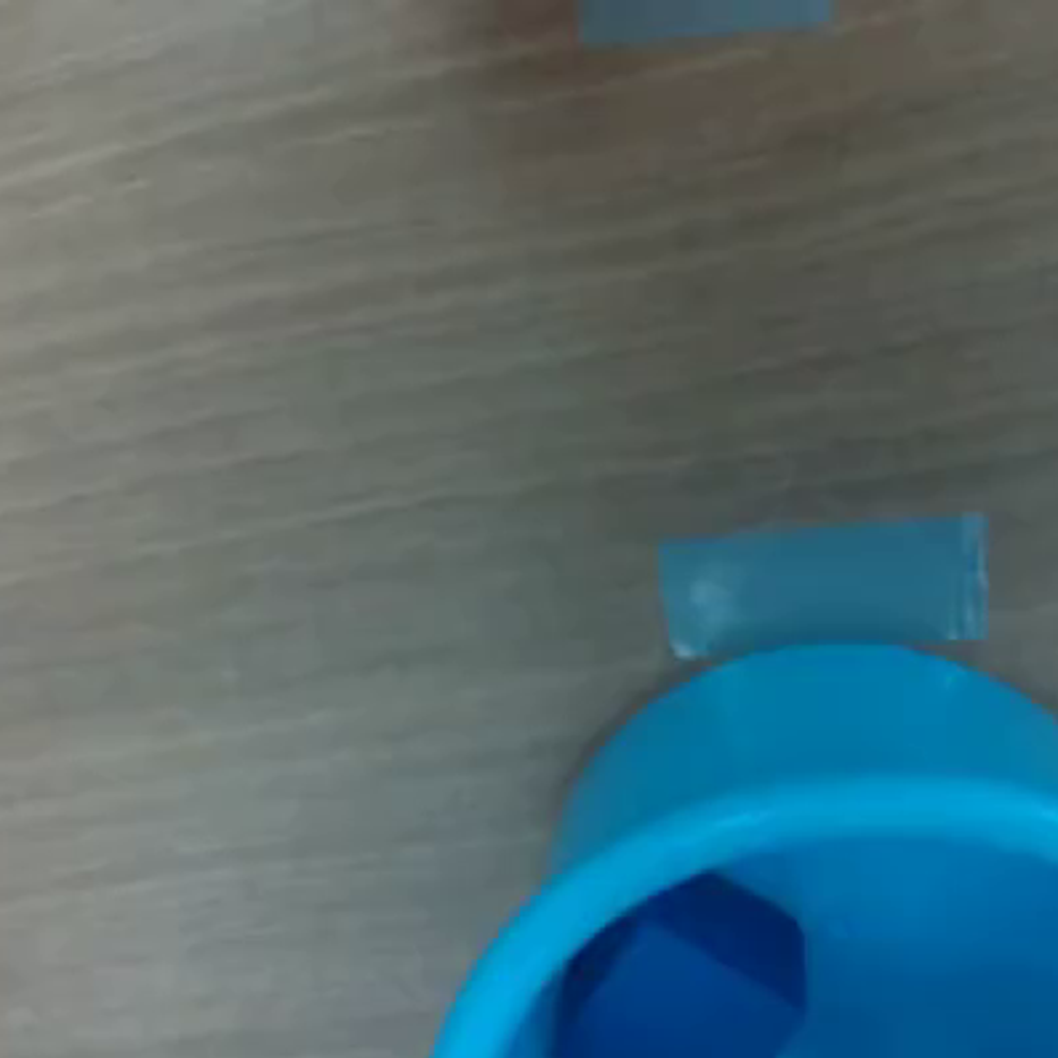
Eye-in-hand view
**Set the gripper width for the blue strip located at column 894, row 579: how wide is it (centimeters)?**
Around 1.6 cm, I'd say.

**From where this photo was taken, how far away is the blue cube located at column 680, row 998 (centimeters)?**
Roughly 21.9 cm from the viewpoint.

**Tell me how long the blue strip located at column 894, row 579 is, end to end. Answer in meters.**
close to 0.044 m

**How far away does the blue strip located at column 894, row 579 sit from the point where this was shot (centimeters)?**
It's 22.6 cm away.

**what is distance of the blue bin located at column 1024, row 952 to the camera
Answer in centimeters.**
The camera is 23.6 cm from the blue bin located at column 1024, row 952.

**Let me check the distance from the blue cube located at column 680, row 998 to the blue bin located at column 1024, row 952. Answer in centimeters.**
Roughly 5.4 cm.

